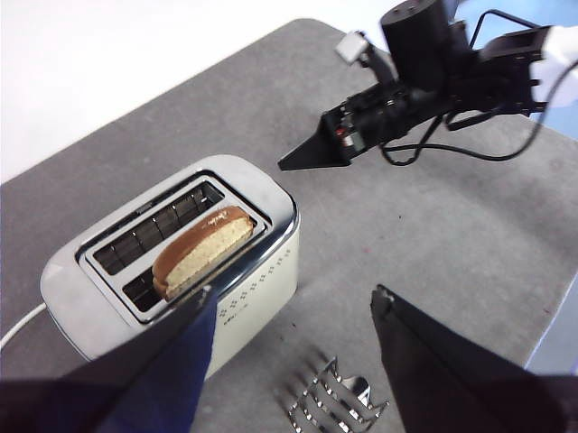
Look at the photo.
The longest measurement of the bread is around 0.104 meters.
In camera coordinates, the toaster has a depth of 0.378 meters.
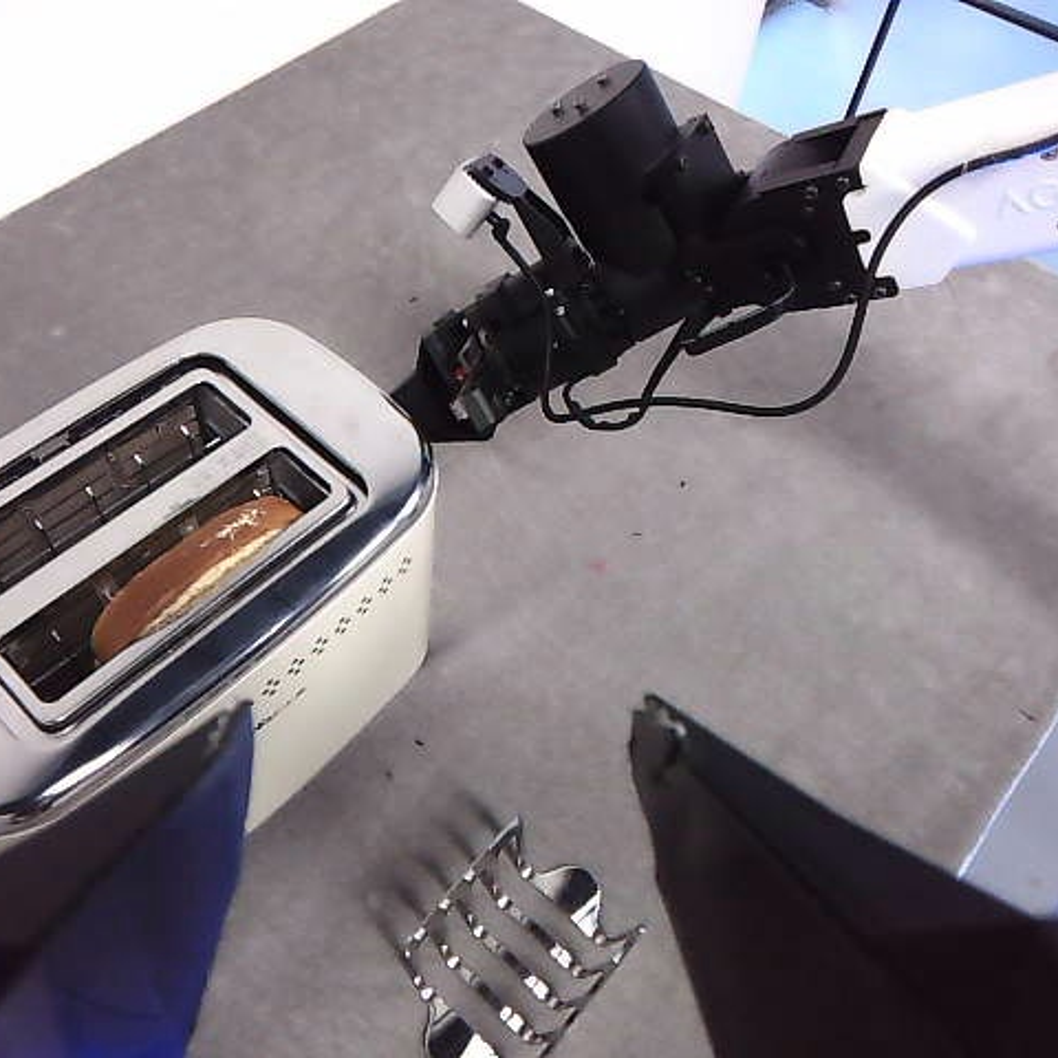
In camera coordinates, the bread has a depth of 0.395 meters.
